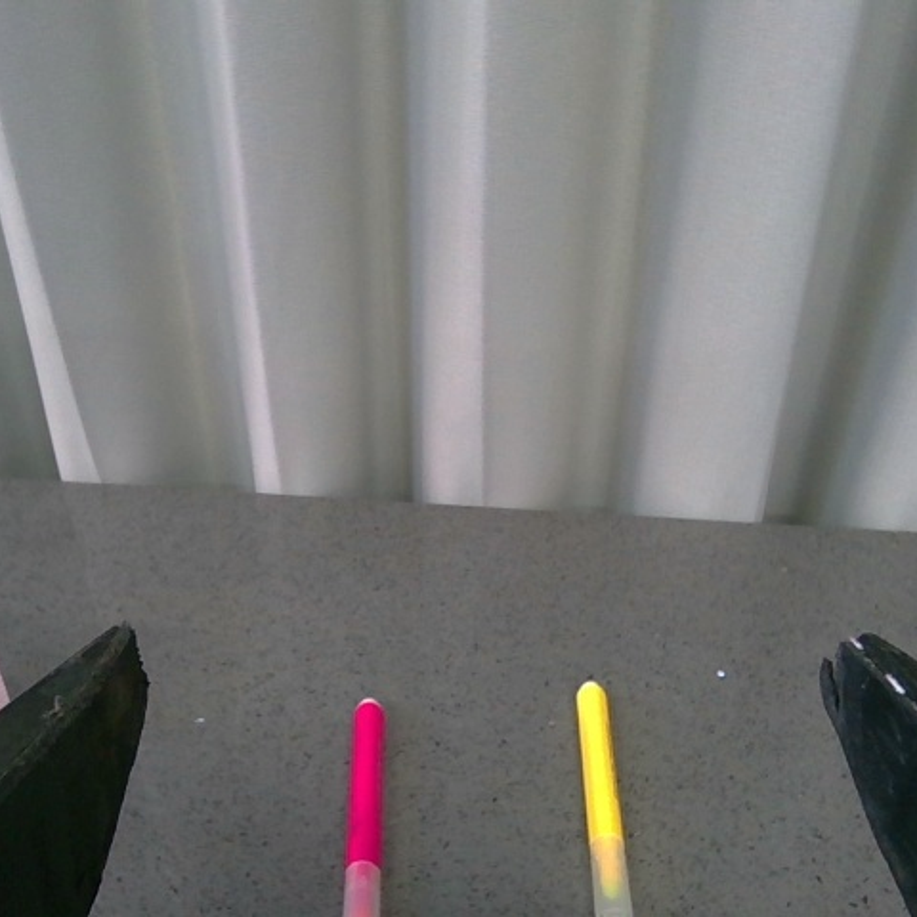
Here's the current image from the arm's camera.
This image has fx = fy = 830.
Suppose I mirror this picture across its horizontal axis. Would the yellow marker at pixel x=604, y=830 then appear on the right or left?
right
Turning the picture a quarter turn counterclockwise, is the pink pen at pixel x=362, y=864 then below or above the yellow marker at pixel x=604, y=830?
below
